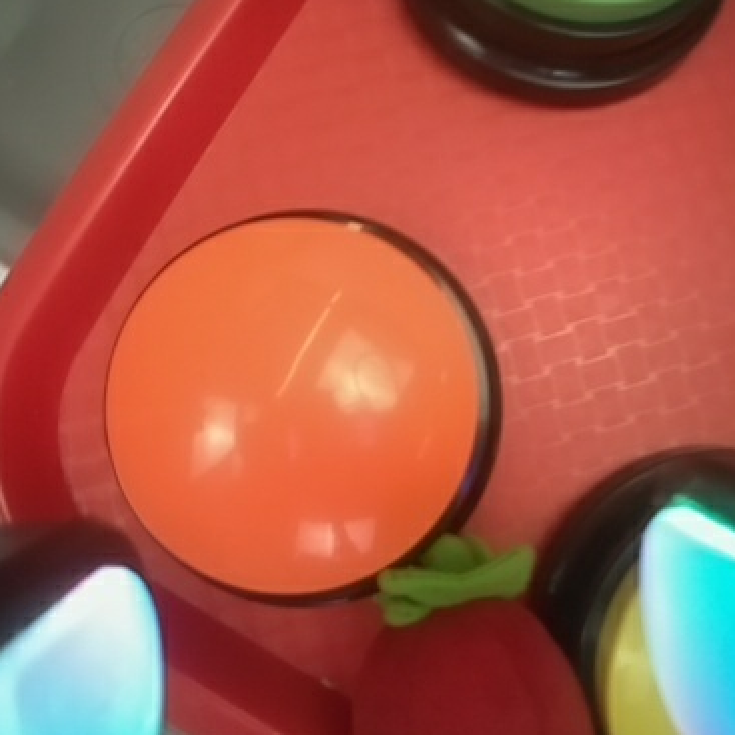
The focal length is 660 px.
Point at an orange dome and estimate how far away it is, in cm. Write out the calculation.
Location: (295, 405)
Opposite edges: (188, 251), (409, 555)
Span in the image = sqrt((409 - 188)**2 + (555 - 251)**2) = 376 px
True span ~ 7.1 cm
Distance = focal length * true span / span in the image = 660 * 7.1 / 376 = 12.5 cm
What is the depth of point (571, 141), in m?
0.168
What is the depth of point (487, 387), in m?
0.132
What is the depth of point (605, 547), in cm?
13.4
